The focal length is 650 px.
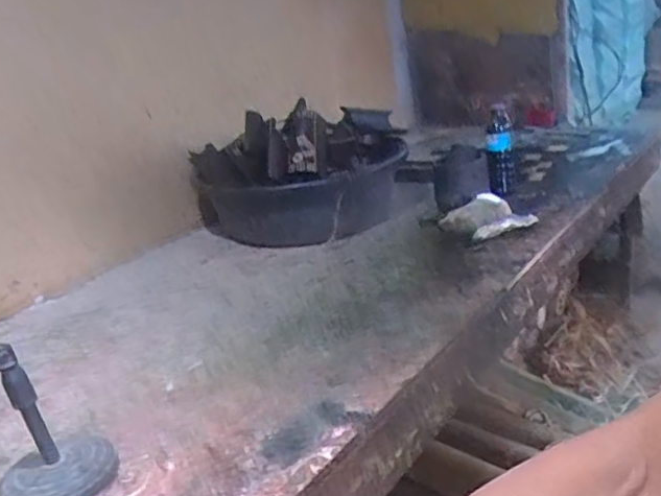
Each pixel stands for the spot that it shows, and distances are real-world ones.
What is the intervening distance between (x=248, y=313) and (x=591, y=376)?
3.258ft

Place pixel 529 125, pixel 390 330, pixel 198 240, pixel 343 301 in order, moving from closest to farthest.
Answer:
pixel 390 330 < pixel 343 301 < pixel 198 240 < pixel 529 125

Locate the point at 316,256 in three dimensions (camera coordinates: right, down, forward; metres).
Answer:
(-0.026, 0.016, 1.207)

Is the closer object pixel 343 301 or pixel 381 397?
pixel 381 397

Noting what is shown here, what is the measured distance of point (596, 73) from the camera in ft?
8.534

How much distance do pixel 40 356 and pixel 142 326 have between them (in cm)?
14.4

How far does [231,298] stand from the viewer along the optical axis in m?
1.032

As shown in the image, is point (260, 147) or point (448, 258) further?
point (260, 147)

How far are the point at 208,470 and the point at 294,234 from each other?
670 millimetres

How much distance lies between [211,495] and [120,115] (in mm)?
883

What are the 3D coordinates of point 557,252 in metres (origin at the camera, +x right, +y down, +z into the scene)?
(0.400, 0.007, 1.139)

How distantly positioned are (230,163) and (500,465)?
703 mm

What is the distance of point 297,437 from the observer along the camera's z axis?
647 mm

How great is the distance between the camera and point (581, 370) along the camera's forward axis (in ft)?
5.132

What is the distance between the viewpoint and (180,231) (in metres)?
1.399

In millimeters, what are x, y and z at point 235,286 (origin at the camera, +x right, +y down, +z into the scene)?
(-159, 65, 1080)

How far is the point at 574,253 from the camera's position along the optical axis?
4.047ft

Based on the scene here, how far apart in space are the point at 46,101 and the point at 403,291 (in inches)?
23.33

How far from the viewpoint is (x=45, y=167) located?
3.364 feet

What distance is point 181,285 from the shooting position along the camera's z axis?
111.3 centimetres

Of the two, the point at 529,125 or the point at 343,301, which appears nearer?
the point at 343,301

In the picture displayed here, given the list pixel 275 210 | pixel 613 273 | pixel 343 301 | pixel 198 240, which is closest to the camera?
pixel 343 301

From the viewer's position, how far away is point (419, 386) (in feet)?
2.436
